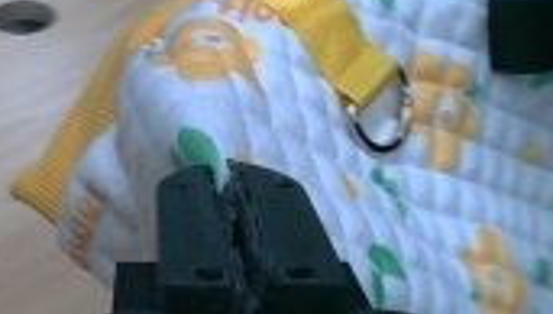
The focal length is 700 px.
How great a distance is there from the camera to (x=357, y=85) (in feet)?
0.572

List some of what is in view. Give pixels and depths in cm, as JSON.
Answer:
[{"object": "white cloth", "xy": [470, 202], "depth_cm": 18.8}]

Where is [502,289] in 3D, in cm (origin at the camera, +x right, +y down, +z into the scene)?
(5.6, 3.4, 18.9)

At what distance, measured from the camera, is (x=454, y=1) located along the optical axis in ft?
0.627

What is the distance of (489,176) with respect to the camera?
0.193m

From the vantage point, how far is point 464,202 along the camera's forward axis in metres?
0.187

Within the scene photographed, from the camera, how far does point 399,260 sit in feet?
0.536

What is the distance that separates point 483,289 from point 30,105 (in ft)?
1.047

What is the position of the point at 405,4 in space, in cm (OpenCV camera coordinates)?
(3.1, -3.8, 18.7)

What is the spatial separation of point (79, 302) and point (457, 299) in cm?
19.8

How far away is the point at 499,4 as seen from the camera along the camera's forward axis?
0.617 feet

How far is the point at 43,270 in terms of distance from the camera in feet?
1.079

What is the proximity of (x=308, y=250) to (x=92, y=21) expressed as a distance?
1.506 feet

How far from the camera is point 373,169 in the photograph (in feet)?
0.570

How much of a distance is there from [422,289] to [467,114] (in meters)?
0.051
